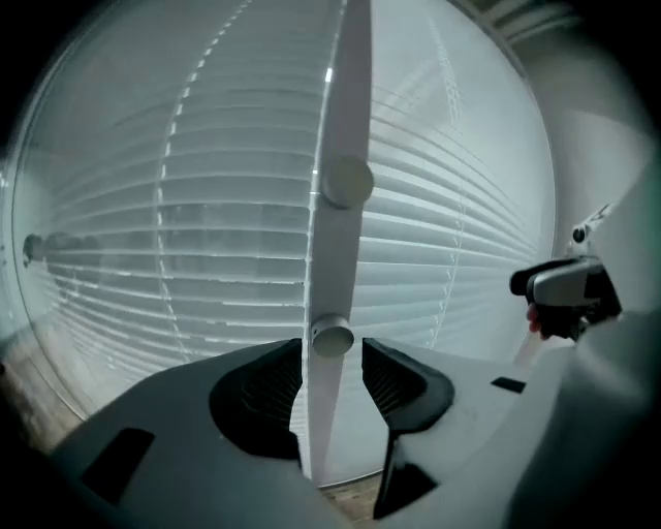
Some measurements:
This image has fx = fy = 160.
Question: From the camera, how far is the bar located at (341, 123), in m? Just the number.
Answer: 0.094

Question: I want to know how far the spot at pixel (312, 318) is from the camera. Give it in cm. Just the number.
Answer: 11.0

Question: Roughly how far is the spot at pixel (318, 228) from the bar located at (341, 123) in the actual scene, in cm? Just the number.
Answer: 8.5

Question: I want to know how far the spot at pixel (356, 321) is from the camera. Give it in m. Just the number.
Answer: 0.167

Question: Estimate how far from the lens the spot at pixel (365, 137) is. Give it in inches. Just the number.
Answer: 3.9

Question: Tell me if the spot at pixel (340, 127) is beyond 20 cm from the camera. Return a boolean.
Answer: false

